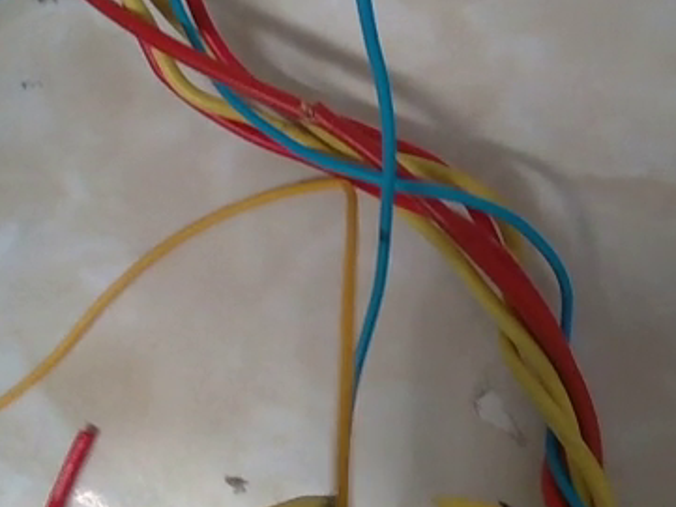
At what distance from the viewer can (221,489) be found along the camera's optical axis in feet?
0.466

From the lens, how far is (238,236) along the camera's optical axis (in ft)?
0.478

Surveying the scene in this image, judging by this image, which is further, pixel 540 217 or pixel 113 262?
pixel 113 262

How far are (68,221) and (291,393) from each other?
60 mm

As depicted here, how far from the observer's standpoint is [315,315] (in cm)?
14.0

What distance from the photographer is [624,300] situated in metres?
0.126

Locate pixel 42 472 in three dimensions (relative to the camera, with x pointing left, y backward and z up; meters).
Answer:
(0.060, -0.152, -0.045)

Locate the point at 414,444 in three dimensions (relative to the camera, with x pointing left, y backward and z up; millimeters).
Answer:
(-14, -133, -35)

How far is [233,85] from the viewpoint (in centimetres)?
12.5

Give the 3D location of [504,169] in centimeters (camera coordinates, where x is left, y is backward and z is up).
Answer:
(-3.1, -13.3, 1.5)

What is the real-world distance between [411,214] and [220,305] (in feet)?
0.141

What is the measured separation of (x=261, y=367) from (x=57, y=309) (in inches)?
1.82

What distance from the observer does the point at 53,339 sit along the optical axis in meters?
0.154

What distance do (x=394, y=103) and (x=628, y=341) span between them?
61mm

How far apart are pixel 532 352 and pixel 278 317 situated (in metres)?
0.049

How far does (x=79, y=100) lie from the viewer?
0.158 m

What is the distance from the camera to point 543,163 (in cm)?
13.2

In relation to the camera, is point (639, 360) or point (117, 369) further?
point (117, 369)

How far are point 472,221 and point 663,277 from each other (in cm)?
3.5

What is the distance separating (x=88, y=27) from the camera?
0.159 metres

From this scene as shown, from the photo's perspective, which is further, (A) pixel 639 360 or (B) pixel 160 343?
(B) pixel 160 343
